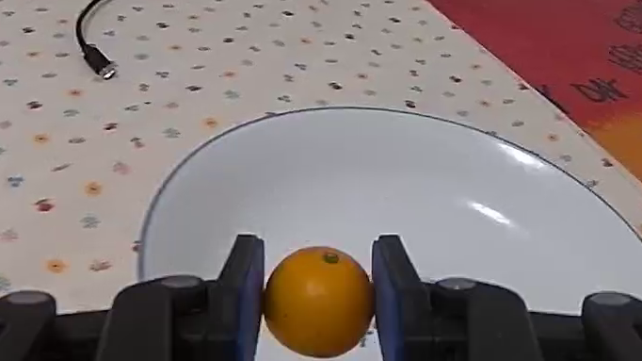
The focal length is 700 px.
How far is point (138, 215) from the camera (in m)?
0.29
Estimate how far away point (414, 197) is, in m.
0.32
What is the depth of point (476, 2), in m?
0.59
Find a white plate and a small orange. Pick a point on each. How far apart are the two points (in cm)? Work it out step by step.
White plate: pixel (341, 177), depth ≈ 31.3 cm
Small orange: pixel (320, 301), depth ≈ 13.5 cm
Gap across the image ≈ 0.9 cm
Depth gap = 31.3 − 13.5 = 17.8 cm
Straight-line distance = √(gap across the image² + depth gap²) = √(0.9² + 17.8²) = 17.8 cm
